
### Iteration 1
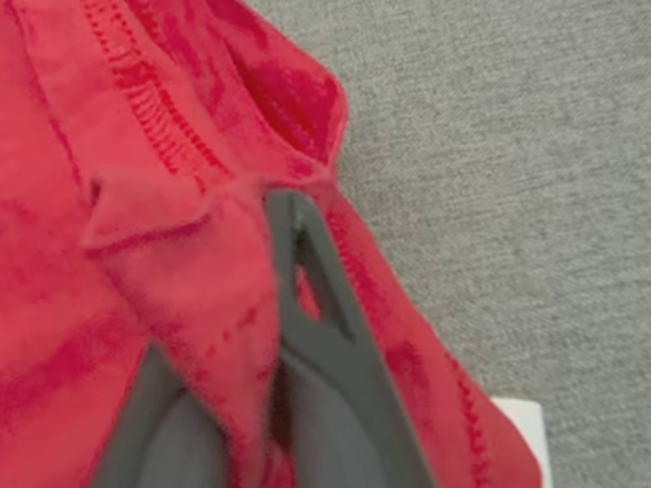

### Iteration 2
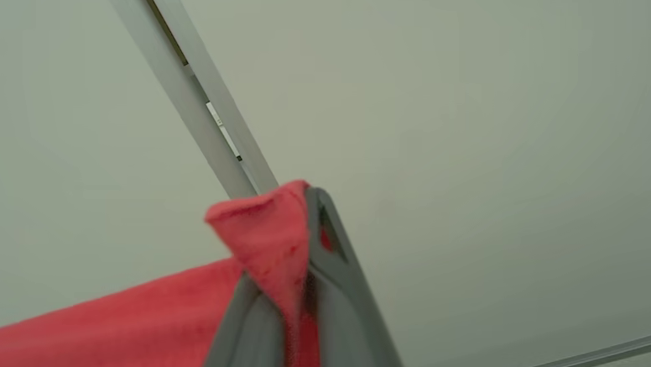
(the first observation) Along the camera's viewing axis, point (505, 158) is 17.6 cm out.
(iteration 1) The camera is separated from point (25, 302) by 12.6 cm.
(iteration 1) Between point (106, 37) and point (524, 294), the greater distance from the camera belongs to point (524, 294).
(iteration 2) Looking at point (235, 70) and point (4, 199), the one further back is point (4, 199).
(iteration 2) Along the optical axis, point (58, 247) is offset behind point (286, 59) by 15.6 cm.
